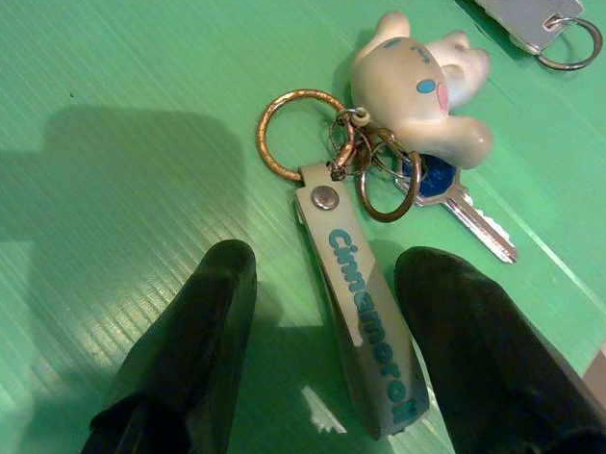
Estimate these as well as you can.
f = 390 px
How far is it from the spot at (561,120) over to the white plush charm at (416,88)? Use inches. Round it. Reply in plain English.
The Euclidean distance from the spot at (561,120) to the white plush charm at (416,88) measures 3 inches.
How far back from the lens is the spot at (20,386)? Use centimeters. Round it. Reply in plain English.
The camera sees the spot at (20,386) at a depth of 9 centimeters.
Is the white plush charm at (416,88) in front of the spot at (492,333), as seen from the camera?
no
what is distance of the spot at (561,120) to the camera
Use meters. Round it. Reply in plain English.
Relative to the camera, the spot at (561,120) sits at a depth of 0.14 meters.
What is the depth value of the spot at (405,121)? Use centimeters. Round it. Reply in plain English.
In camera coordinates, the spot at (405,121) has a depth of 10 centimeters.
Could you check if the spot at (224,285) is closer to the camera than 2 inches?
no
